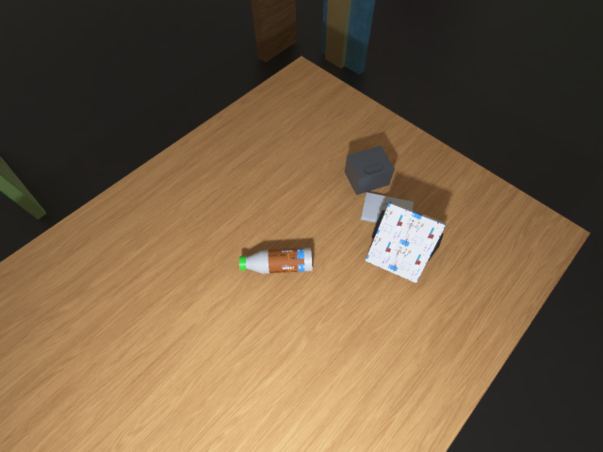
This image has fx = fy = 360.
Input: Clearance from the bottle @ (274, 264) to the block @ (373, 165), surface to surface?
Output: Approximately 7 in
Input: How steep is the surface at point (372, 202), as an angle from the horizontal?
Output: Approximately 0 degrees
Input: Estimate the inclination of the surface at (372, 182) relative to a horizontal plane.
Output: Approximately 90 degrees
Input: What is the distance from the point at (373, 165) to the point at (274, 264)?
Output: Approximately 13 in
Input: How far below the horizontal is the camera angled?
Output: Approximately 61 degrees
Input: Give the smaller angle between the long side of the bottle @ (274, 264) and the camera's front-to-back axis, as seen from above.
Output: Approximately 88 degrees
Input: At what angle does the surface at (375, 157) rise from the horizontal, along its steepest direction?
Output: Approximately 0 degrees
